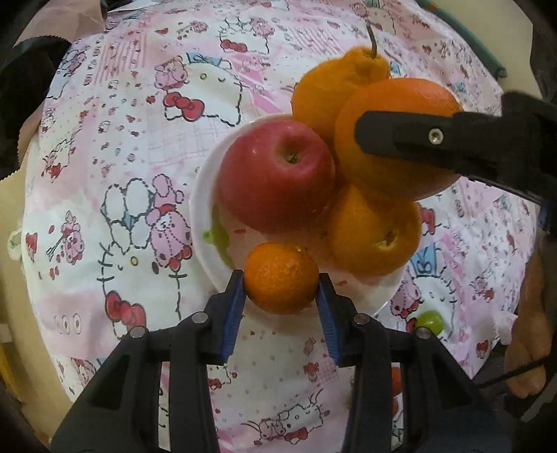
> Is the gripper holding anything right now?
Yes, it has a small round orange fruit between its black fingertips.
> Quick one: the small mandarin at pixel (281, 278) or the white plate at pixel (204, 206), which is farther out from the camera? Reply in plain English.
That's the white plate.
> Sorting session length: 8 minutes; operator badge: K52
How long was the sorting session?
8 minutes
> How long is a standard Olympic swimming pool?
A standard Olympic swimming pool is 50 metres long.
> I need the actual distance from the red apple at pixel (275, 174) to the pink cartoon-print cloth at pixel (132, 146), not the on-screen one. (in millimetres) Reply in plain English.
I get 152 mm.
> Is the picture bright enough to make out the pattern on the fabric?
Yes, the lighting is good enough to see the printed pattern clearly.
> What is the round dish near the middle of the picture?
A white plate
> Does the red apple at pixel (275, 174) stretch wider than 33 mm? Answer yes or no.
yes
